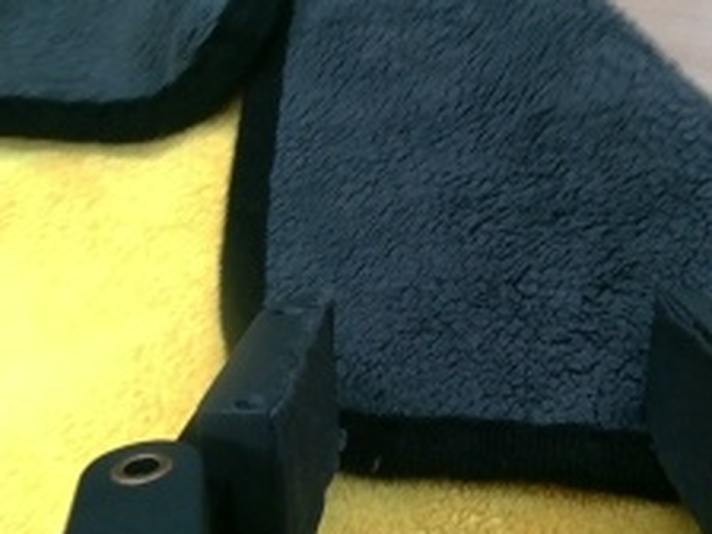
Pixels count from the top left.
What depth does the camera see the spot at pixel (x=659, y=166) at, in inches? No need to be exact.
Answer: That's 4 inches.
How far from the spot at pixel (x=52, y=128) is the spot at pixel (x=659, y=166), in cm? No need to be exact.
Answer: Roughly 13 centimetres.
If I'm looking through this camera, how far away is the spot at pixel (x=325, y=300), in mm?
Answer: 95 millimetres.
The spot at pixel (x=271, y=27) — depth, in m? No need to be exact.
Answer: Maybe 0.16 metres.
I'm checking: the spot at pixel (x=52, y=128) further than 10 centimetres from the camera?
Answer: yep
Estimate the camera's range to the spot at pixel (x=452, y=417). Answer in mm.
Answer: Depth: 95 millimetres.
